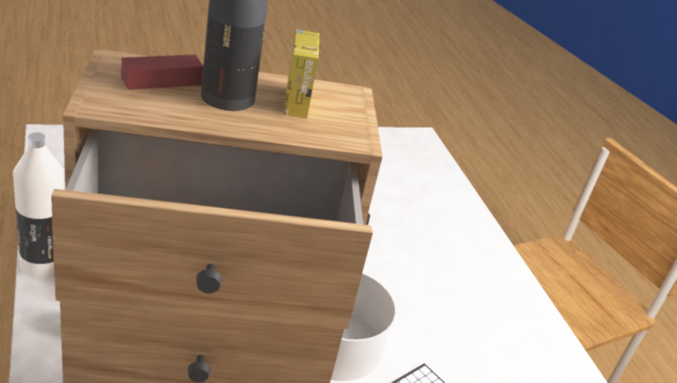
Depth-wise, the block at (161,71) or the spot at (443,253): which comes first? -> block at (161,71)
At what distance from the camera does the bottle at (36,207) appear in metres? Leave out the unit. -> 1.44
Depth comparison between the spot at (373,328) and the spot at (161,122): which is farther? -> spot at (373,328)
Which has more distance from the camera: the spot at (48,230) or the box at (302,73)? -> spot at (48,230)
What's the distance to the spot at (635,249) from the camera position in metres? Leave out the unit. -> 2.35
